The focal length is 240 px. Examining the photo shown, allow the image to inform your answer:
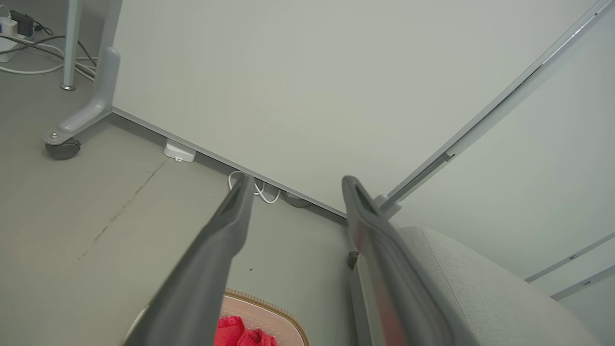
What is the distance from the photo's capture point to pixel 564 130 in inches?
28.95

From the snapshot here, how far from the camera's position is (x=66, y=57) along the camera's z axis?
2.182 feet

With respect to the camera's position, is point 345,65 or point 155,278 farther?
point 345,65

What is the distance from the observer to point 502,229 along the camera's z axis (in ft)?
3.355

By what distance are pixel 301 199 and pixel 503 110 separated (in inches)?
29.40

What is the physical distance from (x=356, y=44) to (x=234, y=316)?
67.1 centimetres

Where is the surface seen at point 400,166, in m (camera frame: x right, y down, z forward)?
(0.325, 0.002, 0.818)

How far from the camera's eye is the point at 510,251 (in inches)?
44.16

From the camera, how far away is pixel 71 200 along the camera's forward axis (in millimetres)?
504

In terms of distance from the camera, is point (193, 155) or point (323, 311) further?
point (193, 155)

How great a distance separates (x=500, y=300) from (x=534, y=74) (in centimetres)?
62.0

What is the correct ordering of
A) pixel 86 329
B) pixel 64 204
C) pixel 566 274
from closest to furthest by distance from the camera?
pixel 86 329
pixel 64 204
pixel 566 274

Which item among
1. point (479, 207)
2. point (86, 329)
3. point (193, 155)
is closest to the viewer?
point (86, 329)

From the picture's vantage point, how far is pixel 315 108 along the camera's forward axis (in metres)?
0.687

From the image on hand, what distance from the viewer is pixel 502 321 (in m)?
0.449

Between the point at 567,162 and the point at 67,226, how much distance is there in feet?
4.934

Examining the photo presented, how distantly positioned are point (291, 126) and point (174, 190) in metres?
0.392

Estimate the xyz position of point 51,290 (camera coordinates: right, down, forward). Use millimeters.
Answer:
(-457, 223, 384)

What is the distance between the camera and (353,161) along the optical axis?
0.800 metres

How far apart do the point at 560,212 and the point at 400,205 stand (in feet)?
2.416

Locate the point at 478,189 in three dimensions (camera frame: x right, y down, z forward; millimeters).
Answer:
(655, 91, 884)

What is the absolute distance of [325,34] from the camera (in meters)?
0.575

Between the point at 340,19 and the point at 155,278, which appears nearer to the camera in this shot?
the point at 155,278
